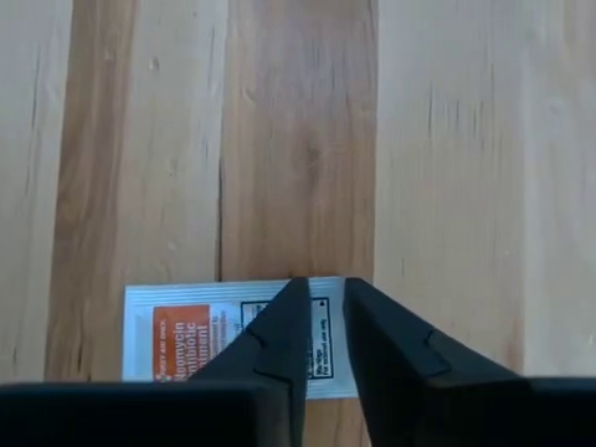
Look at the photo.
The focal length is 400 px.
In this image, the depth of the spot at (591,121) is roughly 3.9 in.
The vector from the antibiotic ointment packet located at (188,342) to the spot at (568,352) has a length of 3.6 in.
The image puts the spot at (20,286) at a depth of 3.6 in.
